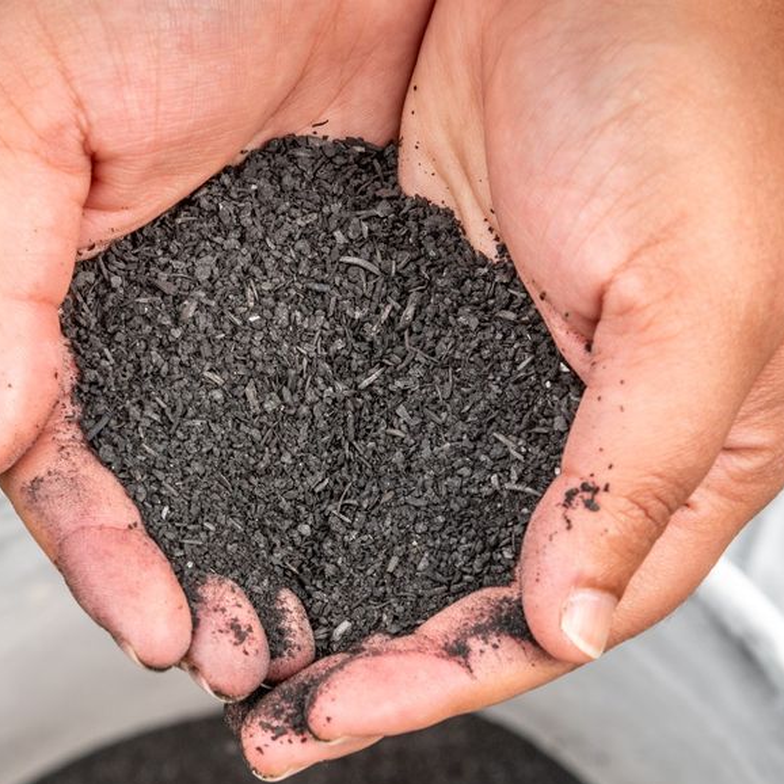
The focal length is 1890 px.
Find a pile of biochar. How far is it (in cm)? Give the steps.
Location: (323, 389)
Edges: (134, 233), (516, 556)
Size in the image = √((516 - 134)² + (556 - 233)²) = 500 px
Actual size ≈ 9.5 cm
Depth = focal length × actual size / size in the image = 1890 × 9.5 / 500 = 35.9 cm
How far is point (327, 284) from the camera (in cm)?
36.5
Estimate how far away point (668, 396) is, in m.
0.32
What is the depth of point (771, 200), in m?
0.33
